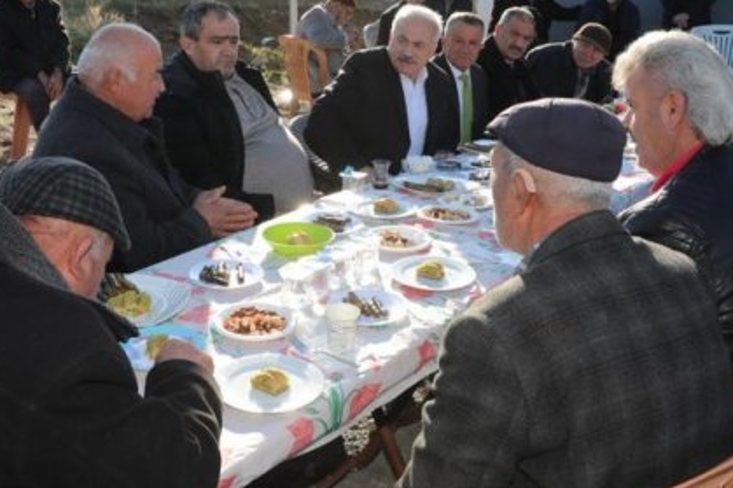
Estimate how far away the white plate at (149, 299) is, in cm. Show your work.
Opposite edges: (107, 301), (189, 301)
Physical span ≈ 23.6 cm
Span in the image = 189 - 107 = 82 px
Focal length ≈ 820 px
Distance from the camera = focal length × physical span / span in the image = 820 × 23.6 / 82 = 236.0 cm
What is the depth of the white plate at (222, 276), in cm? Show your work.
Opposite edges: (188, 274), (264, 277)
Physical span ≈ 23.4 cm
Span in the image = √((264 - 188)² + (277 - 274)²) = 76 px
Distance from the camera = focal length × physical span / span in the image = 820 × 23.4 / 76 = 252.5 cm
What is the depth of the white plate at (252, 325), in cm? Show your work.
Opposite edges: (211, 324), (293, 320)
Physical span ≈ 21.9 cm
Span in the image = √((293 - 211)² + (324 - 320)²) = 82 px
Distance from the camera = focal length × physical span / span in the image = 820 × 21.9 / 82 = 219.0 cm
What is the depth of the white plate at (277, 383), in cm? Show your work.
Opposite edges: (216, 380), (327, 381)
Physical span ≈ 25.8 cm
Span in the image = √((327 - 216)² + (381 - 380)²) = 111 px
Distance from the camera = focal length × physical span / span in the image = 820 × 25.8 / 111 = 190.6 cm
